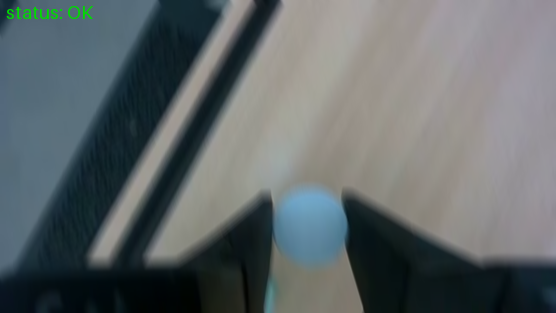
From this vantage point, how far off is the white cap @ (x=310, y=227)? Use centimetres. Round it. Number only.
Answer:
10
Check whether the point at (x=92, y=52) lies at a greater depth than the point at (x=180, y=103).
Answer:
yes
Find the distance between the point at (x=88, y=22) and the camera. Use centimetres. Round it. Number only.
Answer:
113
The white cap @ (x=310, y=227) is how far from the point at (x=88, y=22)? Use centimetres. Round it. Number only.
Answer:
142
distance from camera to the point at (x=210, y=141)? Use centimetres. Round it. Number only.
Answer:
17
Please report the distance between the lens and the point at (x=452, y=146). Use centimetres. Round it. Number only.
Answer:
16
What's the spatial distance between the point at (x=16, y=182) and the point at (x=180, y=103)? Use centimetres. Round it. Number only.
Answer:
133
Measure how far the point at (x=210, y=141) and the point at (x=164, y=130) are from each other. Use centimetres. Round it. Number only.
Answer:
6
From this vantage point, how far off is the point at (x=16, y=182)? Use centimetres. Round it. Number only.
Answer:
110
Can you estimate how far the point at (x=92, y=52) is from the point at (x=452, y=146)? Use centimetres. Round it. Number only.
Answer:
135
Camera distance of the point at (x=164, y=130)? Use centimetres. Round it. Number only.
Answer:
21
